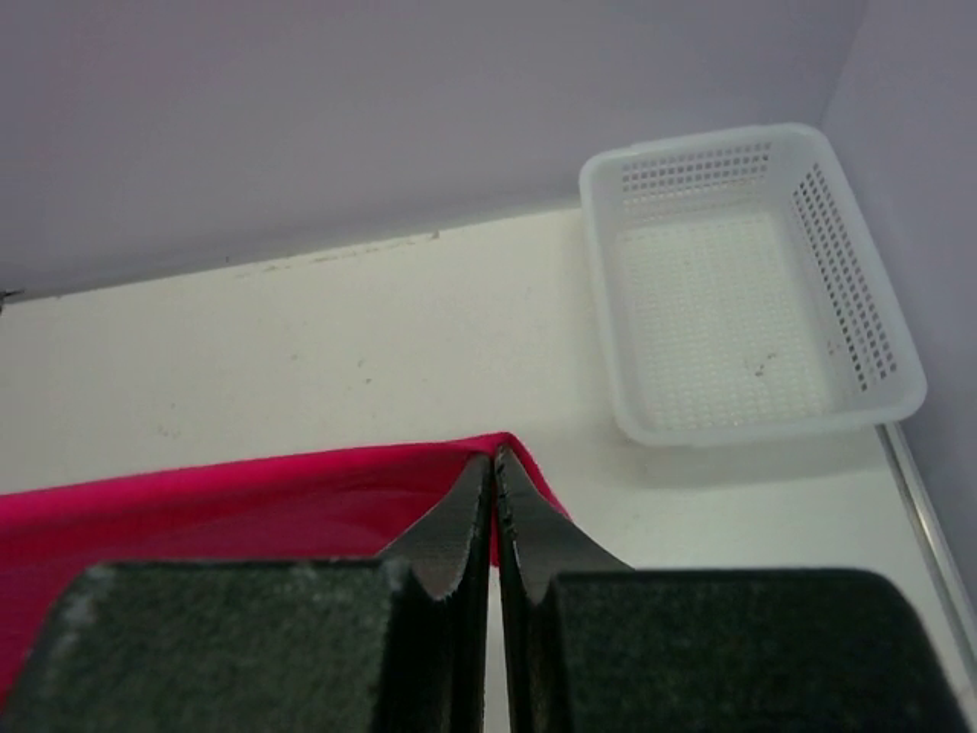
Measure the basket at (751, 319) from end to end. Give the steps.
Real size ≈ 26.9 cm
Edges: (596, 310), (881, 264)
Apparent size = √((881 - 596)² + (310 - 264)²) = 289 px
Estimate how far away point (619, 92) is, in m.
0.66
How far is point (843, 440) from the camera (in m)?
0.59
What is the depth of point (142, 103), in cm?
63.4
